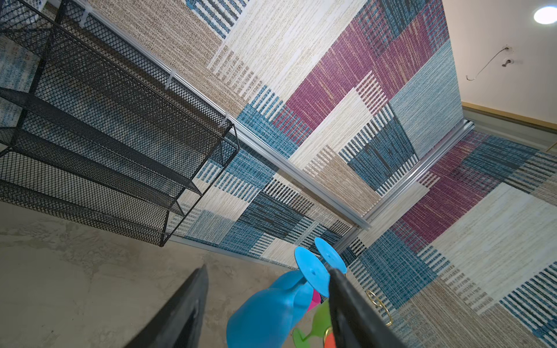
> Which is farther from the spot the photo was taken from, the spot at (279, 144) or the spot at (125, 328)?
The spot at (279, 144).
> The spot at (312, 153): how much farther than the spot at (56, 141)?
233 millimetres.
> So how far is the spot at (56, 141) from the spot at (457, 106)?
1231 millimetres.
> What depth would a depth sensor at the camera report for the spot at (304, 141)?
613 millimetres.
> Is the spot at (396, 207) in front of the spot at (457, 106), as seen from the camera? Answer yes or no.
No.
